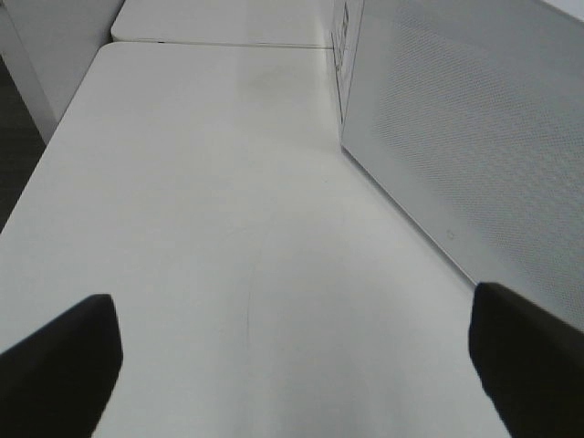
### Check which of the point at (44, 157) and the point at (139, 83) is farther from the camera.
The point at (139, 83)

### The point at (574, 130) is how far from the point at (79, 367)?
0.296 metres

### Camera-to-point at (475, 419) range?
0.345 metres

